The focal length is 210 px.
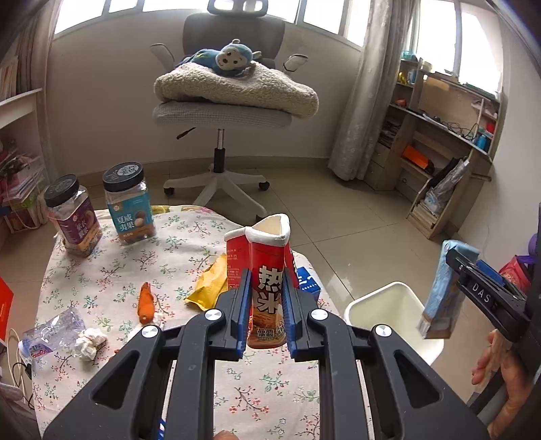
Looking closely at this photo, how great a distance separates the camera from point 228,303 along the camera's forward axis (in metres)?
0.087

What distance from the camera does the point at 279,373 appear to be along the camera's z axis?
25.6 centimetres

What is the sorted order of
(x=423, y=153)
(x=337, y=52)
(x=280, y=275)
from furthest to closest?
(x=423, y=153)
(x=337, y=52)
(x=280, y=275)

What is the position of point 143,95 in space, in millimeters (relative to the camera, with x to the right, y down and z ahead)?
(-693, -723, 856)

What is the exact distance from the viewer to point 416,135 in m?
1.268

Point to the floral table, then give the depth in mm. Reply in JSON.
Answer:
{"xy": [101, 281], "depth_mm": 311}

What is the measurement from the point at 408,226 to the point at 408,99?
3.683ft

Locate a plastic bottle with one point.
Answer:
(47, 335)

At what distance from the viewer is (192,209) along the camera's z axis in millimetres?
533

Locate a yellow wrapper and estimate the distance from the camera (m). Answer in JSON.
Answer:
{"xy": [210, 288], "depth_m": 0.339}

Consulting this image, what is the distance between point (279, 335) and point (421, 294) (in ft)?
3.221

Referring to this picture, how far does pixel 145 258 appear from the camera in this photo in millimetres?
378

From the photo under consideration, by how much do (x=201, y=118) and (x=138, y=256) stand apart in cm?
42.9

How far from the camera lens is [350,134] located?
4.096ft

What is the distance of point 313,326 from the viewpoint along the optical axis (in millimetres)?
71

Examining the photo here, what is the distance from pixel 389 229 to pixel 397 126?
82.0 cm

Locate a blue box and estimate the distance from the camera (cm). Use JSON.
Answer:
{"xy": [308, 284], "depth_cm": 35.0}

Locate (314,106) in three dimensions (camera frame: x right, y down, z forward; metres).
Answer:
(0.163, -0.395, 0.610)

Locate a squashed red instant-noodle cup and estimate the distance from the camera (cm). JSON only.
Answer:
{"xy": [267, 257], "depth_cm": 10.2}

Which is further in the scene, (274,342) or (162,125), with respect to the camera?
(162,125)

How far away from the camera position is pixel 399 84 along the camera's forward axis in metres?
1.253

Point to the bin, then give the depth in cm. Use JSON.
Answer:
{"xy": [389, 305], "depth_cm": 43.8}

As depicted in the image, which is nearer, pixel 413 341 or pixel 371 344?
pixel 371 344
